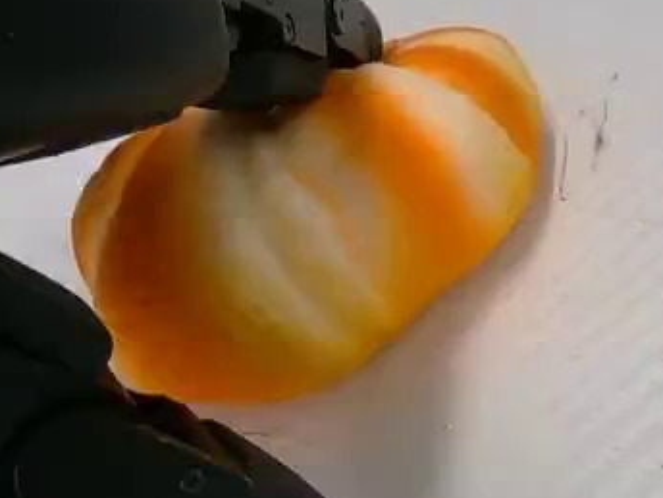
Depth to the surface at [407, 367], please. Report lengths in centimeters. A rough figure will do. 16 cm from the camera.
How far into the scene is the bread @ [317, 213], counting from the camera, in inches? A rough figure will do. Looks like 6 in.
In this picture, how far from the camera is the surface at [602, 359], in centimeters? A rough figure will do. Maybe 14 cm.
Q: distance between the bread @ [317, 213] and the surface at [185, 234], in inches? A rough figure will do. Just about 1 in.
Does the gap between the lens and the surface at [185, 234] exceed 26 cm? no
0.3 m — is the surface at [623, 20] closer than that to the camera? yes
